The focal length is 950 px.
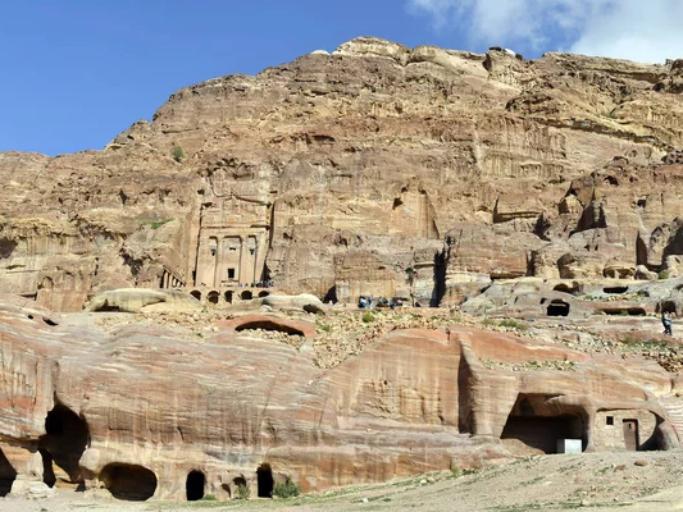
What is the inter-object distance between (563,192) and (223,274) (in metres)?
27.4

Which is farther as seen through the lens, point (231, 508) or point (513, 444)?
point (513, 444)

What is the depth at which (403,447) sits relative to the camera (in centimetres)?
3043

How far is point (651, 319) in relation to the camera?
44999 millimetres

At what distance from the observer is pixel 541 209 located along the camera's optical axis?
237ft

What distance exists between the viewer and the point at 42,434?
32.0 m

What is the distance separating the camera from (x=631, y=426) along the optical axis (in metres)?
32.7

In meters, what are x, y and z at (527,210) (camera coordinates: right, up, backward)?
(14.15, 3.47, -72.40)

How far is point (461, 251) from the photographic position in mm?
58265

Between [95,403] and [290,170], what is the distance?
45.0 m

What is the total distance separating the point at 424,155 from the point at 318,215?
11573 mm

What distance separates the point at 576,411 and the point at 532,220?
1541 inches

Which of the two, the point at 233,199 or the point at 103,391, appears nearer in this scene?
the point at 103,391

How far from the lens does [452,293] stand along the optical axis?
181 feet

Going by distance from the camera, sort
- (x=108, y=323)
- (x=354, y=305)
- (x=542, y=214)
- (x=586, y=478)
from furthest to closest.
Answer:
(x=542, y=214) → (x=354, y=305) → (x=108, y=323) → (x=586, y=478)

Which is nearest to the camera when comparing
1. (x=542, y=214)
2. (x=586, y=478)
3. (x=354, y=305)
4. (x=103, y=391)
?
(x=586, y=478)

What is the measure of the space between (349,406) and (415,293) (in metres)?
26.9

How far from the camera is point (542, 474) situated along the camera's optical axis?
2637 cm

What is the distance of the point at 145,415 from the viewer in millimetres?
31315

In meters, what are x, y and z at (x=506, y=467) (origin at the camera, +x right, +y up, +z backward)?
(4.96, -6.36, -28.53)

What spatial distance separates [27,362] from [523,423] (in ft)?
57.2

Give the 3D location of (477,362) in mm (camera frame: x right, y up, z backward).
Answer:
(4721, -3719, -33041)
